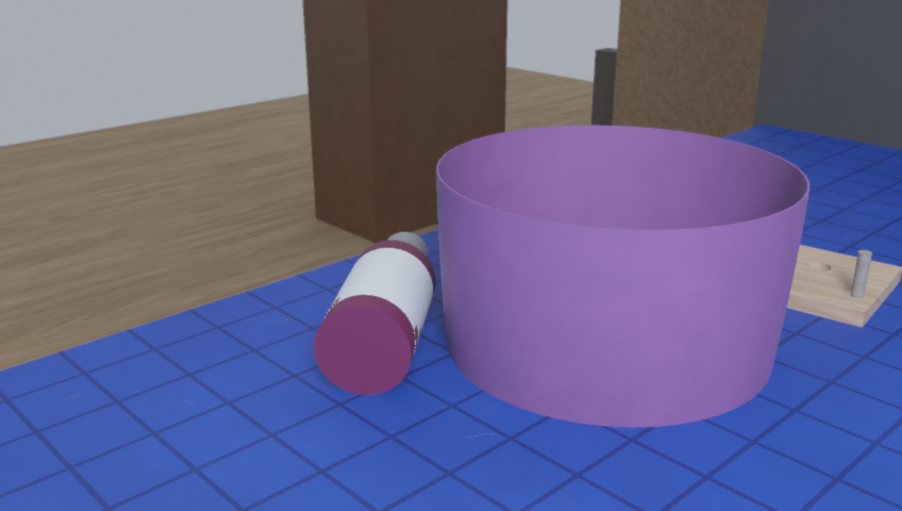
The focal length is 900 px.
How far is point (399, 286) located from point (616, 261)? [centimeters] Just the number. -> 13
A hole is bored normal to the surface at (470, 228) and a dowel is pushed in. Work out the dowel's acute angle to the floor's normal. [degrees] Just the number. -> 89
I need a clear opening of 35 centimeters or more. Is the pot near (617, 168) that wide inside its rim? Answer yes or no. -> No.
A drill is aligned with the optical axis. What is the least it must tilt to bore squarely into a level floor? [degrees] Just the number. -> 68
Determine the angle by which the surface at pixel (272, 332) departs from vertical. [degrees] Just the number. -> 90
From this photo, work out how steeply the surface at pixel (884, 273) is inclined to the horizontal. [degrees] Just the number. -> 0
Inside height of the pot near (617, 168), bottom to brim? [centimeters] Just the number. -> 10
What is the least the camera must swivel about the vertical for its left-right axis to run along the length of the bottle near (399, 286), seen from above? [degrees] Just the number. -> 83
